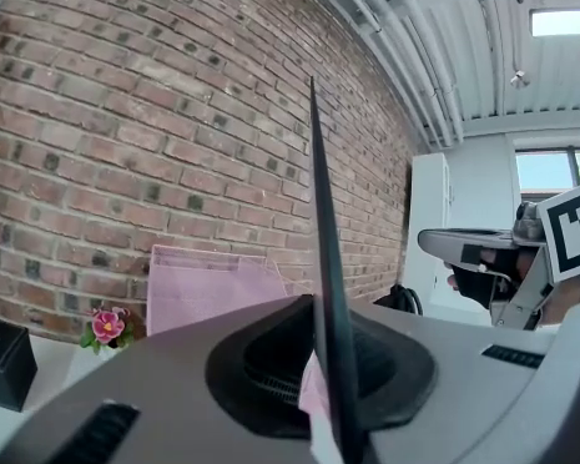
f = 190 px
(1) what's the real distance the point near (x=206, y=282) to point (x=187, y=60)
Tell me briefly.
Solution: About 60.8 centimetres apart.
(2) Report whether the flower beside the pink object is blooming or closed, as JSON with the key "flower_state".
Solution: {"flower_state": "blooming"}
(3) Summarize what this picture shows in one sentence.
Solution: A wide-angle view over a grey gripper device shows a pink container and a small pink flower in front of a brick wall, with another handheld device bearing a black-and-white marker on the right.
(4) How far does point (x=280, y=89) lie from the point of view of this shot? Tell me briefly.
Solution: Roughly 55.3 centimetres from the viewpoint.
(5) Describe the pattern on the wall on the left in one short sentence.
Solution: It has rows of reddish-brown bricks with lighter mortar lines and some scattered darker bricks.
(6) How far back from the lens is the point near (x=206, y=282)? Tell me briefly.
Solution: 48.4 centimetres.
